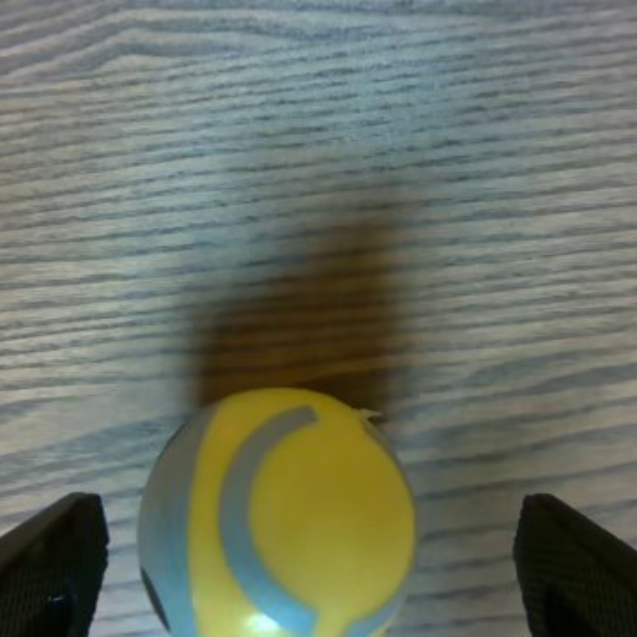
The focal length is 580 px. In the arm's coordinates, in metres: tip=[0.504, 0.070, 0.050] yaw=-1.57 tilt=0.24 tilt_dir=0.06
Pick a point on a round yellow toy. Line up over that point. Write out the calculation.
Round yellow toy: at (276, 522)
Going straight down, the gripper lands at: (300, 520)
Gap right in the image ~ -0.004 m
Gap up in the image ~ -0.001 m
Image right, in the arm's axes = (cos(yaw), sin(yaw)) = (cos(-1.57), sin(-1.57)) = (0.001, -1.000)
Image up, in the arm's axes = (-sin(yaw), cos(yaw)) = (1.000, 0.001)
Move = gap right * image right + gap up * image up = -0.004 * (0.001, -1.000) + (-0.001) * (1.000, 0.001) = (-0.001, 0.004) m
Goal = tip + move = (0.504, 0.070) + (-0.001, 0.004) = (0.503, 0.074) m
Length of the move = sqrt((-0.001)**2 + 0.004**2) = 0.004 m
Lined up already (within 0.02 m)? 0.004 < 0.02, so yes
